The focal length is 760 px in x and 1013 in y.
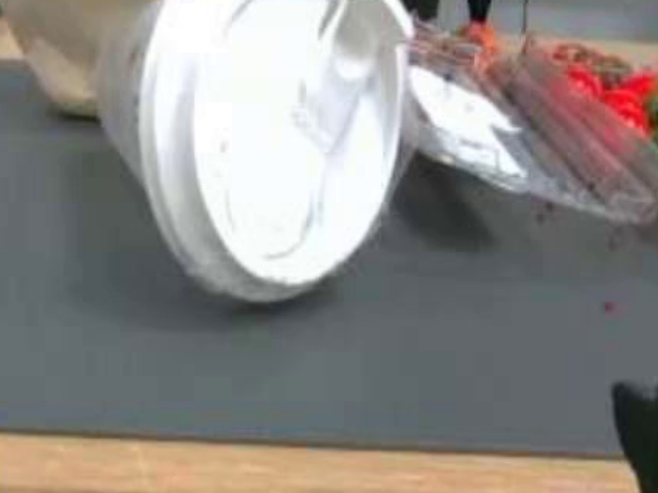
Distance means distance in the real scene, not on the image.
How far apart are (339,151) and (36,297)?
0.10 metres

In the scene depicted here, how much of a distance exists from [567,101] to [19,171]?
0.26 m

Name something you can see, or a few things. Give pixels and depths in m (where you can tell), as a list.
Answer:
- clear white-lidded cup (269, 117)
- shallow beige bowl (63, 8): 0.383 m

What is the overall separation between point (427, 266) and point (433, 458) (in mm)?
103

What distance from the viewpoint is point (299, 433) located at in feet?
0.62

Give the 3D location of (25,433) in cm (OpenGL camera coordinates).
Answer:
(-7.6, -3.5, -18.0)

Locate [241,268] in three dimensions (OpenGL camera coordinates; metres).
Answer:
(-0.026, -0.005, -0.224)

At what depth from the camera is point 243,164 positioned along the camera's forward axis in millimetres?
221

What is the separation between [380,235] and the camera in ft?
1.01

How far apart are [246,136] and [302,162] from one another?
20 millimetres

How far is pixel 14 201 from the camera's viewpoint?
1.014 ft

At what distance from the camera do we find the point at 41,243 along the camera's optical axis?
275 millimetres

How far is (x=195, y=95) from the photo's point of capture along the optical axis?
0.680 ft

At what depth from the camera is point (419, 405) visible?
208mm

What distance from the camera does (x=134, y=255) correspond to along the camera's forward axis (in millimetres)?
272

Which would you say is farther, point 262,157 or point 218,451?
point 262,157

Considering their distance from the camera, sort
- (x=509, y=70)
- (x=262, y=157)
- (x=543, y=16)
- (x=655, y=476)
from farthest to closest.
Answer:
(x=543, y=16)
(x=509, y=70)
(x=262, y=157)
(x=655, y=476)

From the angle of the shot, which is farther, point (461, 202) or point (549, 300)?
point (461, 202)
